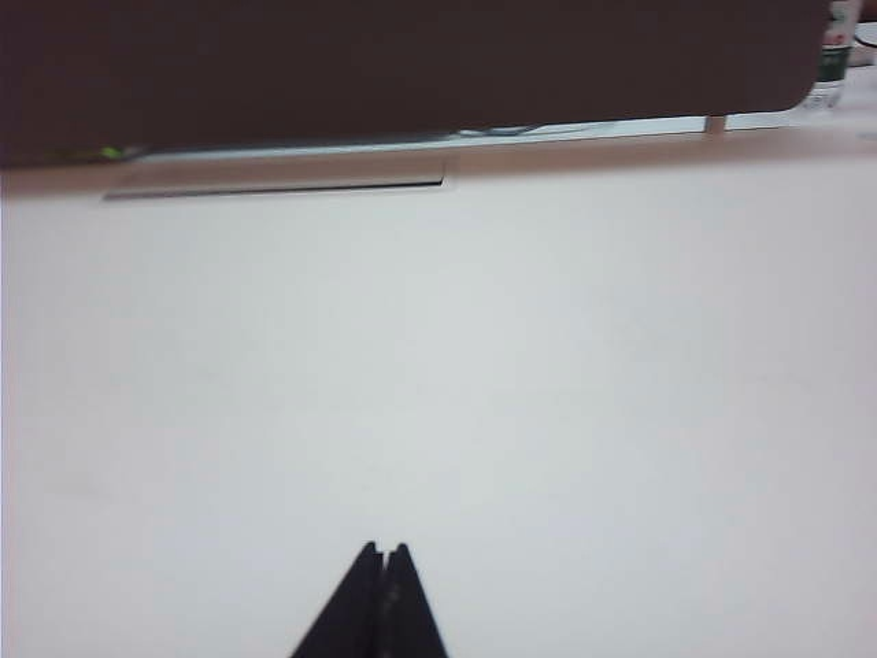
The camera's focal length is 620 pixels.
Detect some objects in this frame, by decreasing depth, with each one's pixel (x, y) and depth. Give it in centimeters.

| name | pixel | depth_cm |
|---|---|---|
| dark brown panel | [154, 73] | 71.8 |
| plastic water bottle | [837, 43] | 69.6 |

